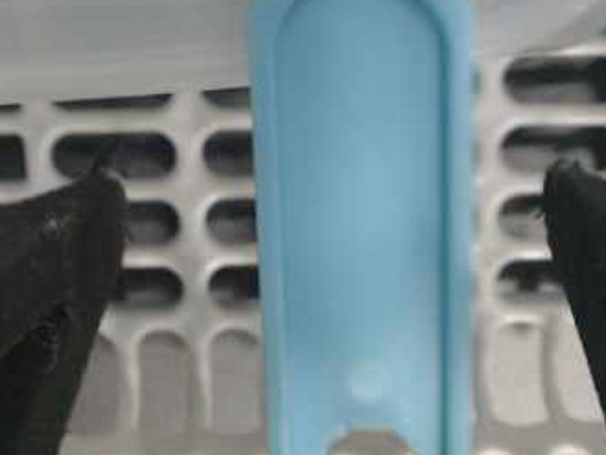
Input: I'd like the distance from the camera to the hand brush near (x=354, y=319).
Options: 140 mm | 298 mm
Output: 140 mm
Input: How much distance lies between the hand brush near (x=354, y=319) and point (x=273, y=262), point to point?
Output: 12 mm
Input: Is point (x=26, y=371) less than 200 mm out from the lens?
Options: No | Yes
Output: Yes
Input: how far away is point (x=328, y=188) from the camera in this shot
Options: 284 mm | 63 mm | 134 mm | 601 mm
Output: 134 mm
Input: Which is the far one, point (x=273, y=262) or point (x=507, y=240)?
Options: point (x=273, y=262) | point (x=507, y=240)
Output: point (x=507, y=240)
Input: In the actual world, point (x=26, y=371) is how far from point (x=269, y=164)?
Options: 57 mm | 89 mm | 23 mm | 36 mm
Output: 36 mm
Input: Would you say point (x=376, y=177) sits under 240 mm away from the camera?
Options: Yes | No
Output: Yes
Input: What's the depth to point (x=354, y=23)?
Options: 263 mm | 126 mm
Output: 126 mm
